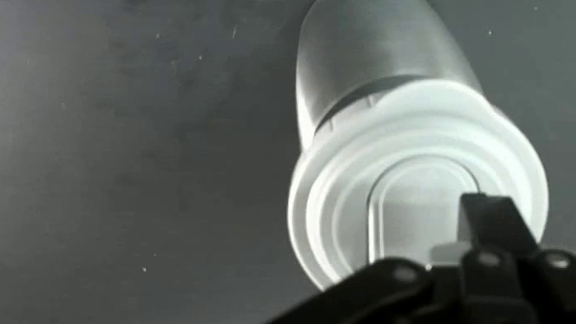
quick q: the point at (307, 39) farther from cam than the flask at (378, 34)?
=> yep
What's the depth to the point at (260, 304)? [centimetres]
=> Its depth is about 51.0 centimetres.
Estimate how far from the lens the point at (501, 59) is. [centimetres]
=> Roughly 40.8 centimetres.
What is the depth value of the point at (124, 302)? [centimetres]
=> 51.3 centimetres, roughly.
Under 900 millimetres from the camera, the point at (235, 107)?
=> yep
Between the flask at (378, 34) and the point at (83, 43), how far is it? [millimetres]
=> ~235 millimetres
